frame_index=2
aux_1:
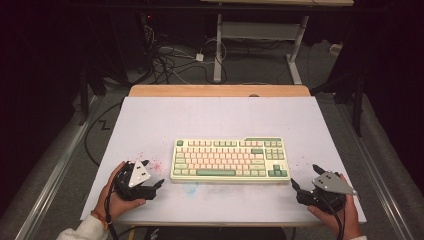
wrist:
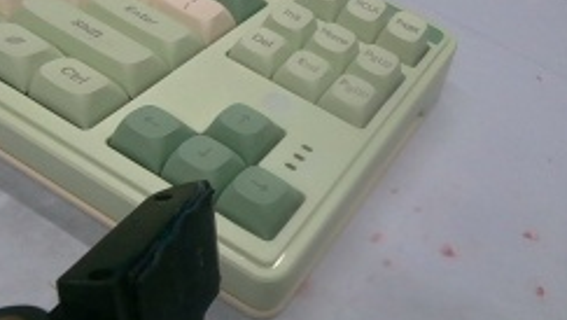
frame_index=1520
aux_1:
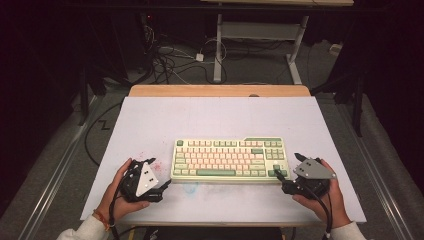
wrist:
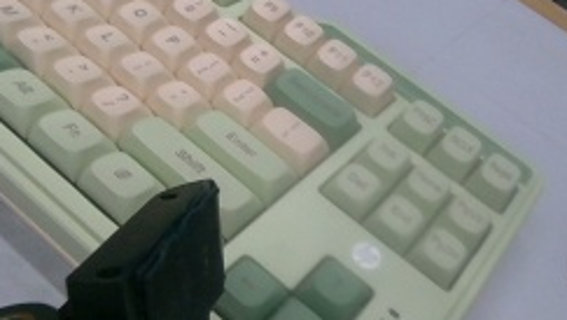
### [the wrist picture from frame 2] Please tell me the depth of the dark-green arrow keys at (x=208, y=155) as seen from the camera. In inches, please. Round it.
Around 6 inches

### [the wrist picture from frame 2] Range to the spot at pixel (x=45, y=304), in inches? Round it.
Around 6 inches

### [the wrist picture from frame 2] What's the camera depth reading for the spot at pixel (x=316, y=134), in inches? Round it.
Around 7 inches

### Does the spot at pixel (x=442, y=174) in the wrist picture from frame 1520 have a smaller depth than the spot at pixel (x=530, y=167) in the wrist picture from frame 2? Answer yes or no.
Yes

